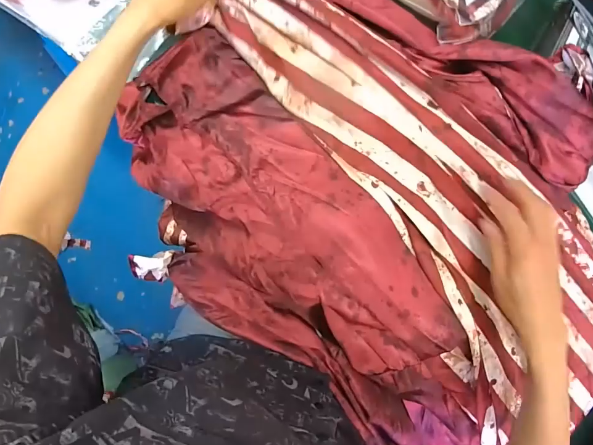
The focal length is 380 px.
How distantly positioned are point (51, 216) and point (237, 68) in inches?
10.83

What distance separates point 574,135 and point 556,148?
0.113ft

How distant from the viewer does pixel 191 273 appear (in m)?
0.549

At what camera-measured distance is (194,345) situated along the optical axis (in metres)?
0.469

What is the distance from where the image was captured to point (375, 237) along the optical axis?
39.1 cm

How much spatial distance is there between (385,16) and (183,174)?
12.39 inches

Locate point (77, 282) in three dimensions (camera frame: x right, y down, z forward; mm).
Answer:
(-732, 201, 1120)

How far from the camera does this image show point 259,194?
1.306ft

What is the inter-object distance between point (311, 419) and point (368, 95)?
0.347 metres

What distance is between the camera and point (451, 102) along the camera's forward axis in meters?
0.420

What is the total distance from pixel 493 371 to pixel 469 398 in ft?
0.165

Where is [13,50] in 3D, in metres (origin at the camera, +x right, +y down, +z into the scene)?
(-1.130, -0.733, 1.124)

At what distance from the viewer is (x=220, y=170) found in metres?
0.413

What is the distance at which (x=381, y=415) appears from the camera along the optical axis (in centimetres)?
52.7

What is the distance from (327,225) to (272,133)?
0.409 ft

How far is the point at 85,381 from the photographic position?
0.704 ft

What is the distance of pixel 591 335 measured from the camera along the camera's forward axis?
0.416m

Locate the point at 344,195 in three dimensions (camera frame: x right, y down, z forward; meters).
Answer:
(0.050, -0.028, 0.396)
